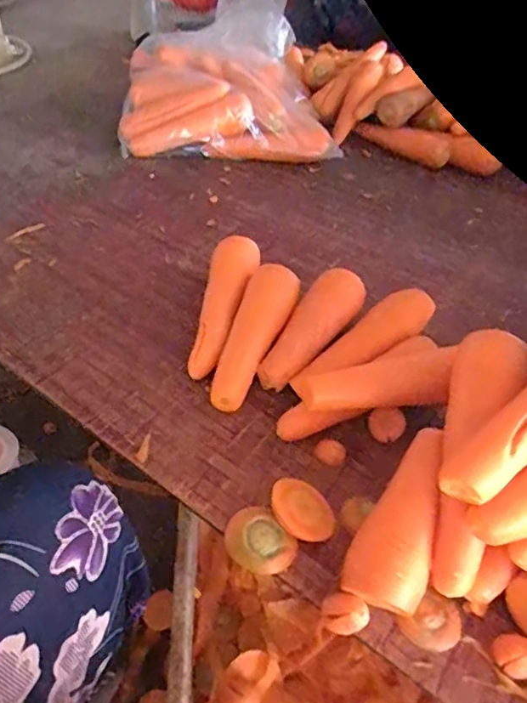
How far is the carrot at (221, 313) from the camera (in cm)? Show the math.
Edge pixels: (249, 238), (188, 374)
Actual span ~ 16.5 cm
Apparent span = sqrt((249 - 188)**2 + (374 - 238)**2) = 149 px
Focal length ~ 560 px
Depth = focal length * actual span / apparent span = 560 * 16.5 / 149 = 62.0 cm
